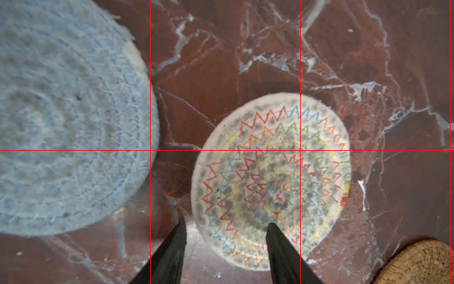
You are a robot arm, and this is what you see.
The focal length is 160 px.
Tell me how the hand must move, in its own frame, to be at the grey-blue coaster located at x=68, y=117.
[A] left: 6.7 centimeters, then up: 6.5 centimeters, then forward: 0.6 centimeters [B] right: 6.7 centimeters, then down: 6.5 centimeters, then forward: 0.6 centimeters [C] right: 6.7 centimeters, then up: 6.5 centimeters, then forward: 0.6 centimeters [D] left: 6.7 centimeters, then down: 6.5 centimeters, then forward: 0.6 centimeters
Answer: A
